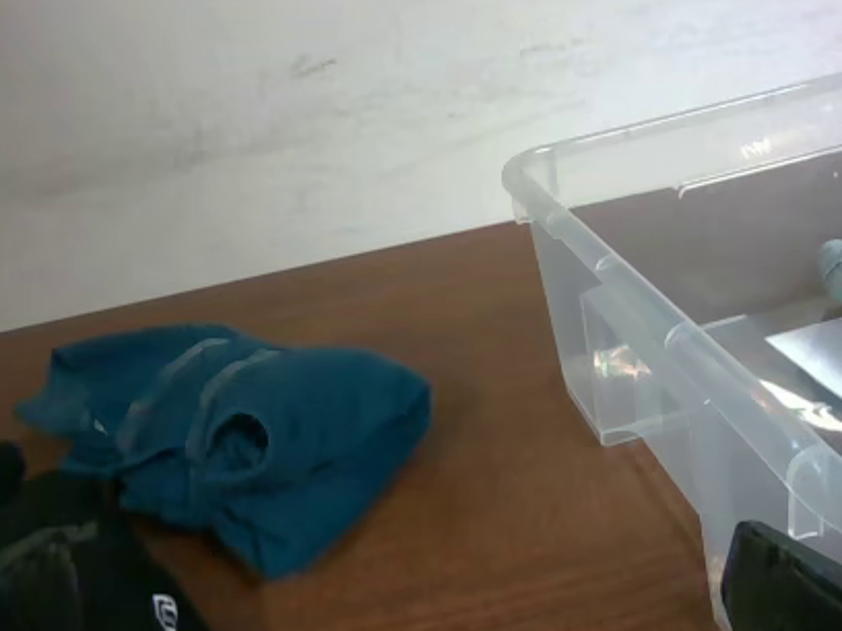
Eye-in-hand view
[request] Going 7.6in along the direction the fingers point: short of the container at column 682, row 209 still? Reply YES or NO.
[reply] YES
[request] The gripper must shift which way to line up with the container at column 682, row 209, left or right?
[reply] right
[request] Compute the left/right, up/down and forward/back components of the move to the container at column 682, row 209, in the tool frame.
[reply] right 6.0in, down 1.3in, forward 11.4in
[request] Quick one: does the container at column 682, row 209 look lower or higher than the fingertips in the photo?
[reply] higher
